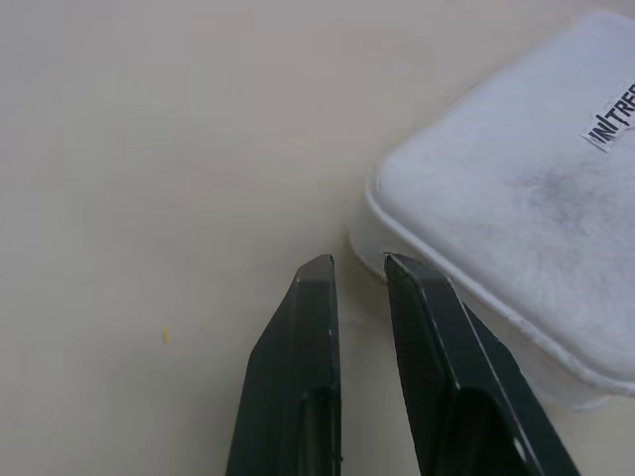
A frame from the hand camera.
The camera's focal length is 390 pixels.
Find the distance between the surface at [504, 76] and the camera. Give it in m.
0.135 m

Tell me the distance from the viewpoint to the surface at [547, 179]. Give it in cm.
10.5 cm

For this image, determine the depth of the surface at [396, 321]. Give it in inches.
3.3 in

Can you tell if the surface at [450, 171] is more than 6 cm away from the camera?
Yes

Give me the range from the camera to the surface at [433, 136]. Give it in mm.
111 mm

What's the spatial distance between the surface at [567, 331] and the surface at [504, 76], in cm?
9.5 cm

